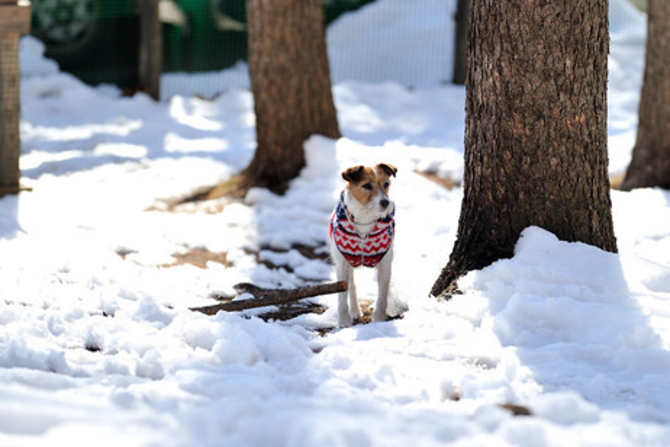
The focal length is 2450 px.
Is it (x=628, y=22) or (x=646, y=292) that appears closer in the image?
(x=646, y=292)

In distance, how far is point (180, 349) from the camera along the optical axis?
414 inches

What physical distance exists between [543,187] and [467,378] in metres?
2.32

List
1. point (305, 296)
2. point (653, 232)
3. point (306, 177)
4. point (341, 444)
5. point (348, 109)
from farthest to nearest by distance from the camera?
point (348, 109), point (306, 177), point (653, 232), point (305, 296), point (341, 444)

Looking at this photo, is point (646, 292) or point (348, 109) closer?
point (646, 292)

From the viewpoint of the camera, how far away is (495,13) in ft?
39.1

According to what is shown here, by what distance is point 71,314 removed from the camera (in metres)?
11.8

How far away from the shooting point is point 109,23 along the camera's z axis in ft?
83.0

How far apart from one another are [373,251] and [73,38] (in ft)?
43.1

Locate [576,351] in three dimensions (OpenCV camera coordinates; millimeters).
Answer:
(1030, 548, 10437)

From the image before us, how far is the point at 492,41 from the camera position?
11968 millimetres

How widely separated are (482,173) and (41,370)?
3161 millimetres

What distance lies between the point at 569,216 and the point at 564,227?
57 millimetres

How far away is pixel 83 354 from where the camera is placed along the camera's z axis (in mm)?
10466

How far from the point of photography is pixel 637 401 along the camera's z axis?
947 cm

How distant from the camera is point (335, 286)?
40.4 feet

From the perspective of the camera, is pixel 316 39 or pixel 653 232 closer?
pixel 653 232

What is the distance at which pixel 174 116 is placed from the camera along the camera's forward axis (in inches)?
958

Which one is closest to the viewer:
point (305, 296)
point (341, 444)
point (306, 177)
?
point (341, 444)

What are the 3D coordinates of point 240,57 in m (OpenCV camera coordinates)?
(-1.03, -1.79, 26.47)

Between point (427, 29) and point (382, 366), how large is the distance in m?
17.5

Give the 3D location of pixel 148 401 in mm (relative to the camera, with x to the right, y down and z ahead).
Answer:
(-715, 681, 9393)

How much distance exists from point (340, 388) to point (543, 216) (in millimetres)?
2587
